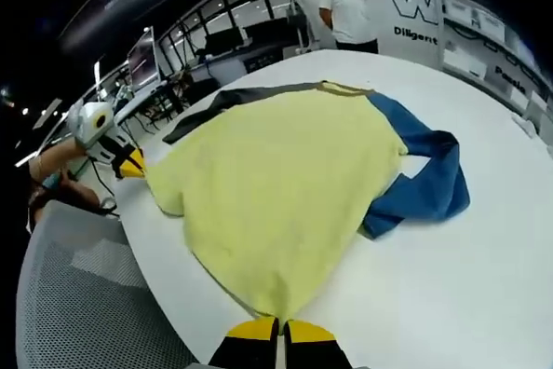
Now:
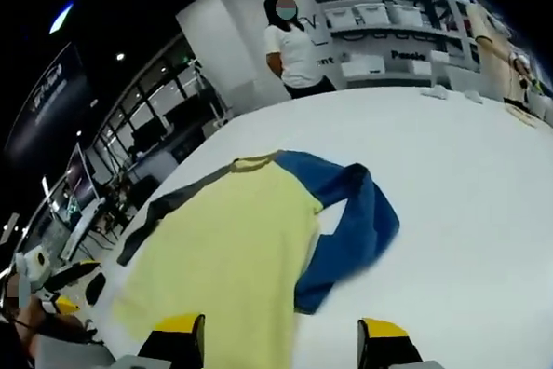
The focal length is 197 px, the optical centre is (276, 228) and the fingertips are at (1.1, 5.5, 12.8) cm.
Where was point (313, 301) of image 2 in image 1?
[380, 227]
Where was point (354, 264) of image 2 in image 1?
[425, 213]
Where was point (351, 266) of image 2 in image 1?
[422, 214]
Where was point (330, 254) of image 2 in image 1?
[406, 194]
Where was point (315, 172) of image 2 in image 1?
[406, 122]
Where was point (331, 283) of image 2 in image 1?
[400, 218]
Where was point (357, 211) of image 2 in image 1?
[439, 170]
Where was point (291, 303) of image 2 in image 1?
[360, 218]
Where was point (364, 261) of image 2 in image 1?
[434, 216]
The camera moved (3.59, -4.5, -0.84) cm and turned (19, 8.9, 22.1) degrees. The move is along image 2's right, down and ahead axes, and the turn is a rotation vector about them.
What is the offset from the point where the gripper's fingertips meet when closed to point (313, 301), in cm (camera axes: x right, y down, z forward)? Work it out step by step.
In image 1: (380, 227)
Lens distortion: too large to triangulate
Estimated depth ≈ 17.5 cm
Right of the camera ≈ 3.4 cm
Down from the camera ≈ 6.8 cm
Offset = (right, down, depth) - fingertips = (3.4, 6.8, 17.5) - (1.1, 5.5, 12.8) = (2.3, 1.3, 4.7) cm
Would the fingertips close on that exact spot? no
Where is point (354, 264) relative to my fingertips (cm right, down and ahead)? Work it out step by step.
In image 1: (425, 213)
Lens distortion: too large to triangulate
Estimated depth ≈ 17.9 cm
Right of the camera ≈ 7.5 cm
Down from the camera ≈ 3.4 cm
Offset = (right, down, depth) - fingertips = (7.5, 3.4, 17.9) - (1.1, 5.5, 12.8) = (6.4, -2.1, 5.1) cm
Would the fingertips close on that exact spot? no
